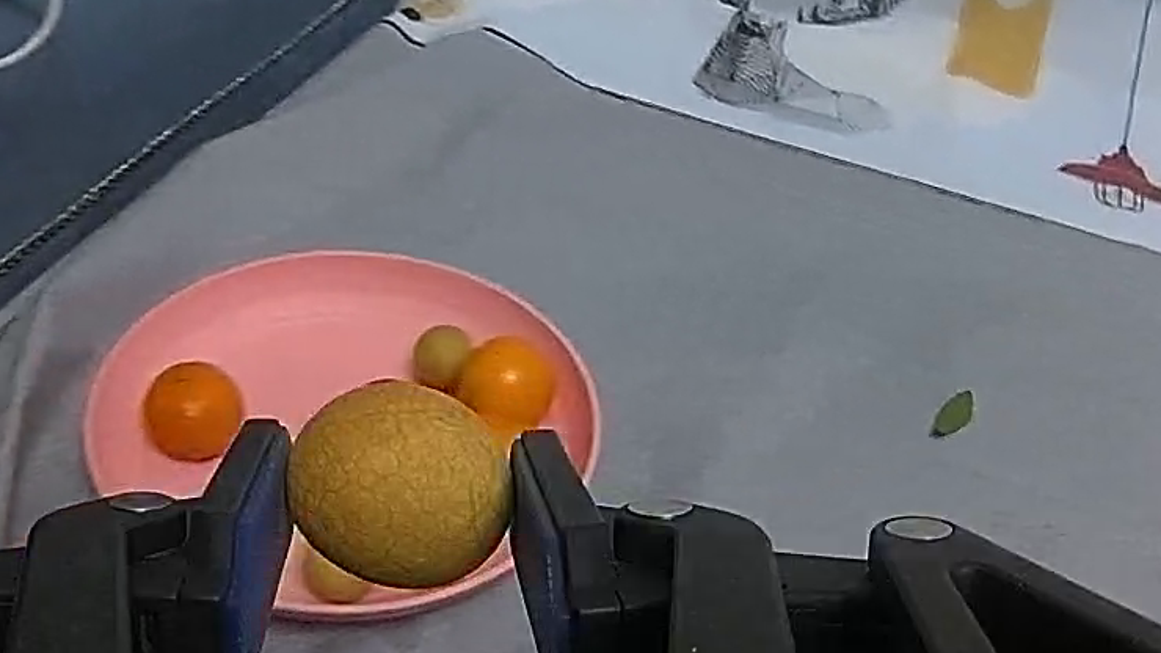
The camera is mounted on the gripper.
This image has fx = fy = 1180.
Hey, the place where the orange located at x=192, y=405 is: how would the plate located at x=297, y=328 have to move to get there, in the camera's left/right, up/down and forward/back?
Left by 3.4 centimeters, then down by 2.2 centimeters, then back by 7.0 centimeters.
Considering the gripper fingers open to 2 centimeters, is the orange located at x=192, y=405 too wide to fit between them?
Yes.
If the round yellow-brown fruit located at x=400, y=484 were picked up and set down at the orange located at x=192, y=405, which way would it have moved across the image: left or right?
Left.
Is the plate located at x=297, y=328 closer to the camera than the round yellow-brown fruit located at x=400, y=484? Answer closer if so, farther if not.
Farther.
